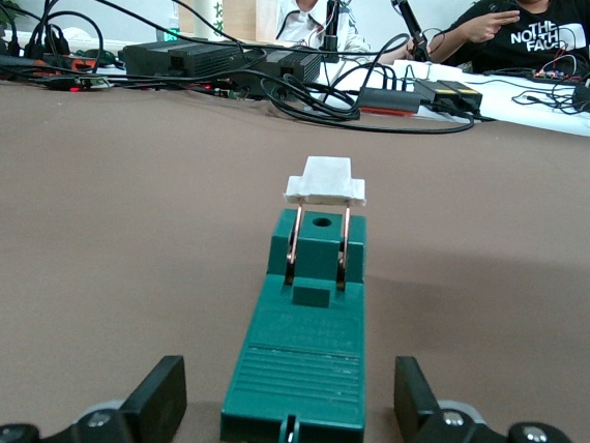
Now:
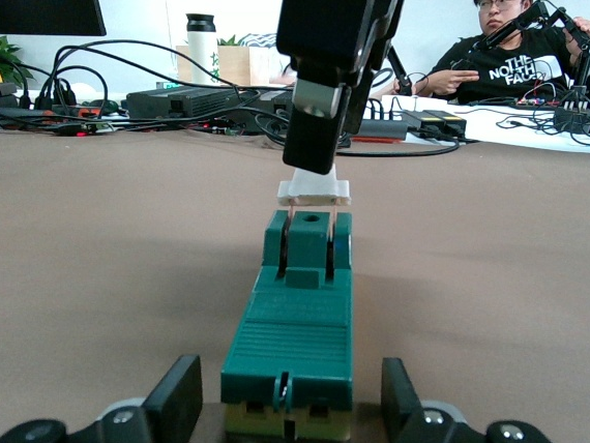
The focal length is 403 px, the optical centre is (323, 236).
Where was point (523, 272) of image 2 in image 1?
[540, 281]
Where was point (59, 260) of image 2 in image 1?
[48, 243]
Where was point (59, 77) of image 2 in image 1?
[50, 22]
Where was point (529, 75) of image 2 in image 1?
[551, 43]
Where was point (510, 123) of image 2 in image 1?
[527, 99]
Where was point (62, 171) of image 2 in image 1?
[54, 133]
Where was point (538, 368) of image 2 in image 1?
[556, 401]
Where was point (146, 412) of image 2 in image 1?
on the gripper
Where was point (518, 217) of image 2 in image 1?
[535, 214]
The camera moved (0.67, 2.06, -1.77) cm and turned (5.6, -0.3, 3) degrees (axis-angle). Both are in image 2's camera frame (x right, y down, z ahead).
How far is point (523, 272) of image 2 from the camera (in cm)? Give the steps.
Same point in image 1: (540, 281)
Lens distortion: small
With the camera's turn undone = (540, 281) rotated by (-5.6, 0.3, -3) degrees = (549, 310)
Shift in y = 310 − 272 = 38 px
Pixels from centre = 310 − 236 = 74 px
Depth = (focal length × move down − pixels from centre × move ahead) ÷ shift = (403 × 2.06 − 74 × (-1.77)) ÷ 38 = (830.18 − (-130.98)) ÷ 38 = 961.16 ÷ 38 = 25.3 cm
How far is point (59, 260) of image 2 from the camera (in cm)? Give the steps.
Same point in image 1: (48, 243)
Lens distortion: small
With the camera's turn undone = (48, 243) rotated by (-5.6, 0.3, -3) degrees = (51, 297)
Shift in y = 297 − 260 = 37 px
Pixels from centre = 297 − 236 = 61 px
Depth = (focal length × move down − pixels from centre × move ahead) ÷ shift = (403 × 2.06 − 61 × (-1.77)) ÷ 37 = (830.18 − (-107.97)) ÷ 37 = 938.15 ÷ 37 = 25.4 cm
